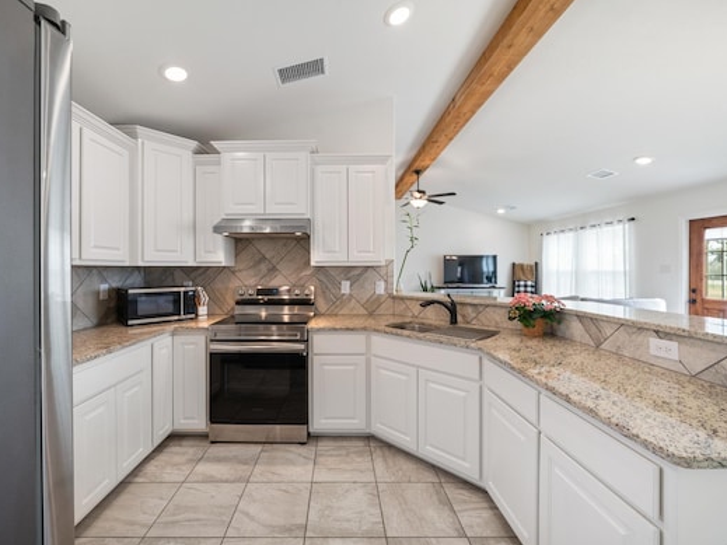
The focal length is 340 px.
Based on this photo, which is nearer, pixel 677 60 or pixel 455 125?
pixel 677 60

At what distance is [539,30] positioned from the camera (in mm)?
2189

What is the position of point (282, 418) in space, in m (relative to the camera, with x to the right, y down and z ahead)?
(-0.60, 1.06, 2.43)

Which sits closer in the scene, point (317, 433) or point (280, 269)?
point (317, 433)

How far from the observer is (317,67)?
7.90 feet

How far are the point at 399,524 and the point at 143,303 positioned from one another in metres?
2.21

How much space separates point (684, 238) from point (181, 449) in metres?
6.82

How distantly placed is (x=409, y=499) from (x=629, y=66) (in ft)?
11.1

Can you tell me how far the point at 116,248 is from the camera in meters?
2.23

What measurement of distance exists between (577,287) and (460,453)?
6499 mm

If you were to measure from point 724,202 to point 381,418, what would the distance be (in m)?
5.42

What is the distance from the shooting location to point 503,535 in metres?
1.71

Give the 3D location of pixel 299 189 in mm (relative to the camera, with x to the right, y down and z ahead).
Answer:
(-537, -674, 2692)

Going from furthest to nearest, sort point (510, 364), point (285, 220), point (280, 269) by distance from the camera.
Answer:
1. point (280, 269)
2. point (285, 220)
3. point (510, 364)

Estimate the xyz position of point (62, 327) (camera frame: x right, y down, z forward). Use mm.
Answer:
(-633, 115, 664)

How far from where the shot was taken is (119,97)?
7.51 ft

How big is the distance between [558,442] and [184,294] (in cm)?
261

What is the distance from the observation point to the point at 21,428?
589 mm

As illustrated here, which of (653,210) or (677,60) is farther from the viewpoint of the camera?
(653,210)

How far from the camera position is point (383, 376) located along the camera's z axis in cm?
243

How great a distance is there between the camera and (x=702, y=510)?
89 cm

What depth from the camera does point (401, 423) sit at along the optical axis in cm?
233

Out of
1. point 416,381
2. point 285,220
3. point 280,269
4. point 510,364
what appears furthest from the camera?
point 280,269
